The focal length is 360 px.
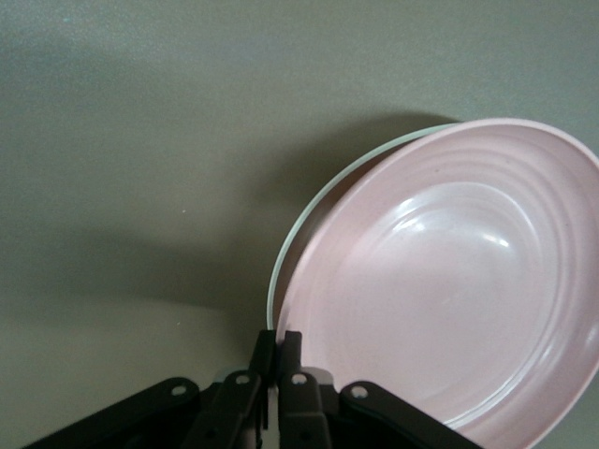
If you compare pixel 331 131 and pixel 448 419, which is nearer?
pixel 331 131

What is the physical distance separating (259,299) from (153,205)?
0.08m

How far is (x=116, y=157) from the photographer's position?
0.17 meters

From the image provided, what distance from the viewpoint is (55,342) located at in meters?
0.20

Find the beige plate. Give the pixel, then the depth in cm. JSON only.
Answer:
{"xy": [292, 242], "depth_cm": 19.8}

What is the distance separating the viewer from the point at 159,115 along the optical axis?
0.17 m

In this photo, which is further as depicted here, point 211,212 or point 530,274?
point 530,274

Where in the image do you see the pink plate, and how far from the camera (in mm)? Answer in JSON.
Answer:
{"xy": [450, 300], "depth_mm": 206}

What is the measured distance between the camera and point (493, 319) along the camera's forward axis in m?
0.21

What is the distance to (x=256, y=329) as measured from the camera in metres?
0.21

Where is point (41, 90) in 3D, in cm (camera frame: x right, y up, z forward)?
(-11.7, 6.2, 16.1)

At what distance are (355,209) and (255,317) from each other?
0.09 metres

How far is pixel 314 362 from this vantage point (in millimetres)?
185

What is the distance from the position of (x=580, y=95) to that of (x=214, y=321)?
232 mm

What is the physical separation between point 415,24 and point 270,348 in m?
0.16

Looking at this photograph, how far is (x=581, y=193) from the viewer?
0.18 metres

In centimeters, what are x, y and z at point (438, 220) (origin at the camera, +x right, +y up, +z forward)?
(7.2, 0.4, 19.0)

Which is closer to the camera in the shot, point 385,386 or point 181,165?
point 181,165

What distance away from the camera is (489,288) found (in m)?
0.21
